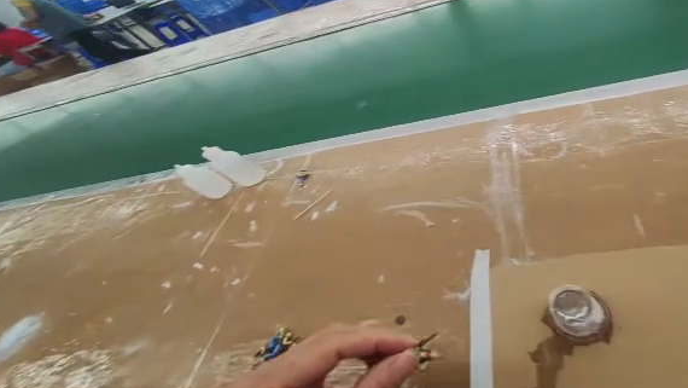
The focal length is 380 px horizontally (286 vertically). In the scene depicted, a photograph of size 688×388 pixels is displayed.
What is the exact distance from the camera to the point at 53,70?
6.699 m

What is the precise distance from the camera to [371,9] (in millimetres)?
1076

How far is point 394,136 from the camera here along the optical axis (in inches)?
20.81

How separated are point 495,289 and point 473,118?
10.76 inches

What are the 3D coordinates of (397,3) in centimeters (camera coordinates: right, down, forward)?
(12.6, -73.8, 100.4)

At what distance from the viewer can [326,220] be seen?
1.582 ft

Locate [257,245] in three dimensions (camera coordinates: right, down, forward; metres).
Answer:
(-0.089, 0.068, 0.520)

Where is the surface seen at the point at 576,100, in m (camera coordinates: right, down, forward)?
(0.273, -0.136, 0.388)

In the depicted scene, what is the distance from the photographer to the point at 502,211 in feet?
1.170

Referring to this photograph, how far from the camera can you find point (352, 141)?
1.849 ft

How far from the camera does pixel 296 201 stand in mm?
534

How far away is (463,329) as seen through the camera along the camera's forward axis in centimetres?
32.1

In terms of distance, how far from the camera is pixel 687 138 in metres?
0.283

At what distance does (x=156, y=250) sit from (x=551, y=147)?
52.3 cm
